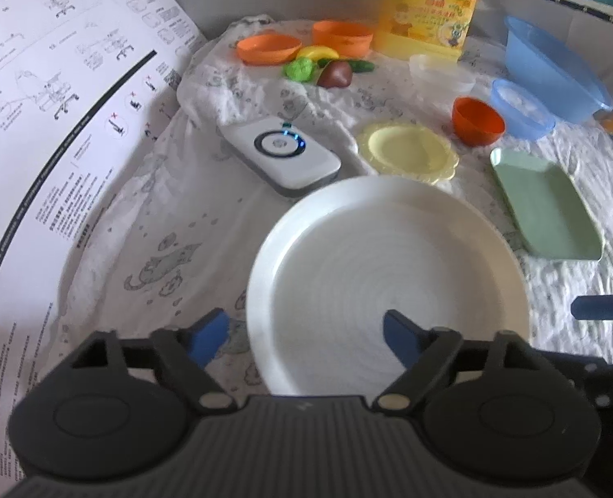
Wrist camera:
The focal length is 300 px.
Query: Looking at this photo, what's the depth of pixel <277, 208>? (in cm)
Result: 22.7 centimetres
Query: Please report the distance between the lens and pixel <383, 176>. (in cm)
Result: 20.8 centimetres
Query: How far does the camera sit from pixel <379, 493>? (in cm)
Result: 3.6 centimetres
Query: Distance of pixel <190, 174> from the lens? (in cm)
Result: 24.6 centimetres
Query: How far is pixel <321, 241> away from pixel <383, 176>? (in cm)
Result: 6.7 centimetres
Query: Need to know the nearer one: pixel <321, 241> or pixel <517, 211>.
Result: Pixel <321, 241>
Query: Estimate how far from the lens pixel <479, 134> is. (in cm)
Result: 25.9 centimetres
